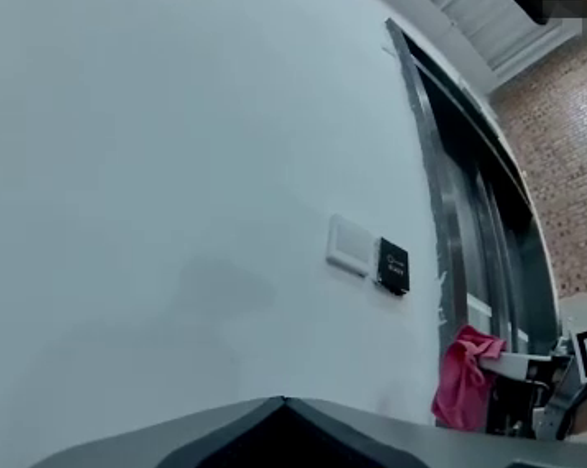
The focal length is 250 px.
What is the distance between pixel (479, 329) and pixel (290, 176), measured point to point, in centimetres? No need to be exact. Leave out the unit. 111
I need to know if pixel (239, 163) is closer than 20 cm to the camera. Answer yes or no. No.
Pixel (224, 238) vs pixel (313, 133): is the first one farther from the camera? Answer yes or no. No.
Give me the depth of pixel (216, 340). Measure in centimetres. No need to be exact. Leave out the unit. 24
